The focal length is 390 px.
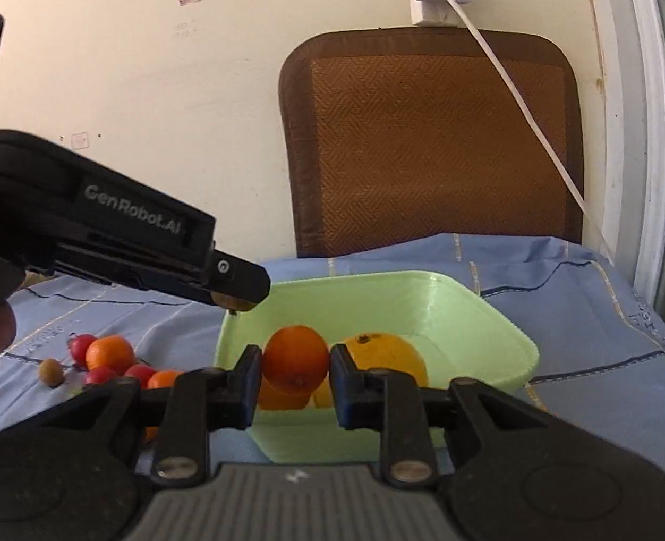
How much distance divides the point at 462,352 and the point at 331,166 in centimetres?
27.7

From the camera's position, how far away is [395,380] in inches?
3.76

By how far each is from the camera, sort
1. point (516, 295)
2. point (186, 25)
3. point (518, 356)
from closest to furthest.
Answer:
point (518, 356), point (516, 295), point (186, 25)

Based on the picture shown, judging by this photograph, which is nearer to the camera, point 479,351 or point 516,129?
point 479,351

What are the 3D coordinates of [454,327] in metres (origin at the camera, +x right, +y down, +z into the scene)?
(0.091, 0.042, 0.283)

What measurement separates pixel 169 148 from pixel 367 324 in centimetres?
35.6

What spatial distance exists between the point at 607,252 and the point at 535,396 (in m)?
0.337

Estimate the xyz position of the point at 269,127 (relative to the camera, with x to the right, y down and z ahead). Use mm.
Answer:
(-76, -176, 462)

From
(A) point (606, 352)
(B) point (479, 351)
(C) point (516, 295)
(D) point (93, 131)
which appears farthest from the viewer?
(D) point (93, 131)

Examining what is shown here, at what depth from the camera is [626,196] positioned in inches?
16.27

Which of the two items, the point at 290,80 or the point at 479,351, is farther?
the point at 290,80

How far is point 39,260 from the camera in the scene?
11.4 cm

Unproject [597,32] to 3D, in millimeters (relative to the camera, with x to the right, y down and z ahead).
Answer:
(380, -320, 383)

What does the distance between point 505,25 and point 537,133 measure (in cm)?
17.8

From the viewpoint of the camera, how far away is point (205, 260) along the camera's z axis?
127mm

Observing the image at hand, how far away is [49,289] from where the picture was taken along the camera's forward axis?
18.51 inches

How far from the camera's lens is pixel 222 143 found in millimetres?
473

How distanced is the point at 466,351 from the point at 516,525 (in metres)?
0.229

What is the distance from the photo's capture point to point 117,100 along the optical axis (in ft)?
1.505

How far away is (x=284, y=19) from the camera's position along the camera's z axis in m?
0.416

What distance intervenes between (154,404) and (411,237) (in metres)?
0.427

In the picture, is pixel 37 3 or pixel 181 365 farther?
pixel 37 3

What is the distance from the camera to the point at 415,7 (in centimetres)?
38.0
